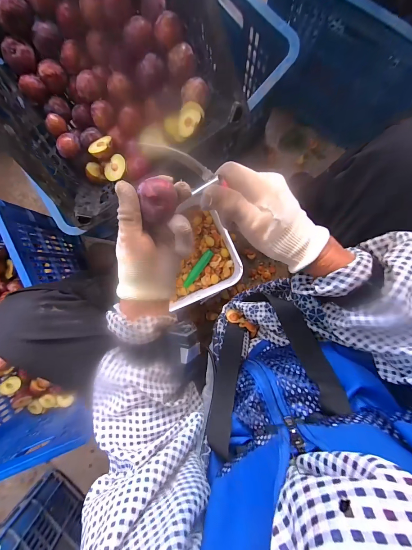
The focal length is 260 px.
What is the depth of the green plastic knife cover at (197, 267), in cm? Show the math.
Opposite edges: (211, 250), (184, 288)
Physical size ≈ 11.3 cm
Size in pixels = √((211 - 184)² + (288 - 250)²) = 47 px
Depth = focal length · physical size / size in pixels = 260 · 11.3 / 47 = 62.5 cm
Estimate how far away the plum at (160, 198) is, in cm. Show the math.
Opposite edges: (157, 176), (157, 225)
Physical size ≈ 5.5 cm
Size in pixels = 225 - 176 = 49 px
Depth = focal length · physical size / size in pixels = 260 · 5.5 / 49 = 29.2 cm
